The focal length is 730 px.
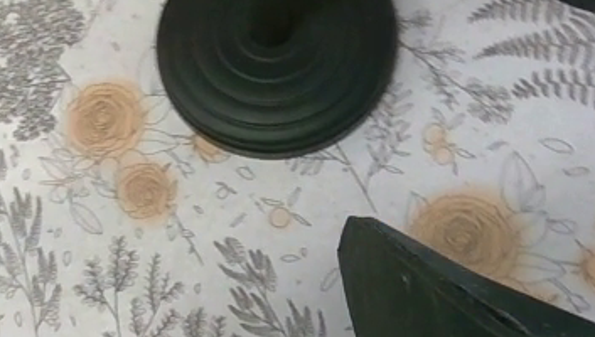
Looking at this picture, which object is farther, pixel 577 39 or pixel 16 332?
pixel 577 39

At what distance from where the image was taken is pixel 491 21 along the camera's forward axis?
0.35 m

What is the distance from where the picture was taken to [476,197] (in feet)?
1.10

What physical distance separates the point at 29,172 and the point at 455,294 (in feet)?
0.92

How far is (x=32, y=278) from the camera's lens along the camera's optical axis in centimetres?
33.2

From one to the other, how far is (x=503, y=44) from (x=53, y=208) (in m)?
0.22

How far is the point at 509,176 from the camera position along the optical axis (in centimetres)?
33.6

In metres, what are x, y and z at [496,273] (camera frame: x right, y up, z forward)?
(0.080, -0.044, 0.327)

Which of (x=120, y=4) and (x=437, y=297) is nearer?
(x=437, y=297)

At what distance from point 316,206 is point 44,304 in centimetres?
13.4

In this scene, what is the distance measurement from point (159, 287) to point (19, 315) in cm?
6.9

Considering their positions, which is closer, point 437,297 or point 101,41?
point 437,297

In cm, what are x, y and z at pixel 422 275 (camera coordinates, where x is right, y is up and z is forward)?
(1.8, -1.6, 11.6)

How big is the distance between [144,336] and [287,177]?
0.318 feet

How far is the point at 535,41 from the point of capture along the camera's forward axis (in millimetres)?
349

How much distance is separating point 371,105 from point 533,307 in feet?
0.78

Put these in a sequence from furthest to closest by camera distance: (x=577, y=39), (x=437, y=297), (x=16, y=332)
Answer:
(x=577, y=39)
(x=16, y=332)
(x=437, y=297)

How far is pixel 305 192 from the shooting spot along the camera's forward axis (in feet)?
1.11

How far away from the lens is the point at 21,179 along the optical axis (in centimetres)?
34.3

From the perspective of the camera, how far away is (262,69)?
1.089 feet

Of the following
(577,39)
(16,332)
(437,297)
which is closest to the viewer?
(437,297)

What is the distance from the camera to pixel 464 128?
0.34m

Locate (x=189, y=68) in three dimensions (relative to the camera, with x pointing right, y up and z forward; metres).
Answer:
(-0.050, 0.046, 0.334)
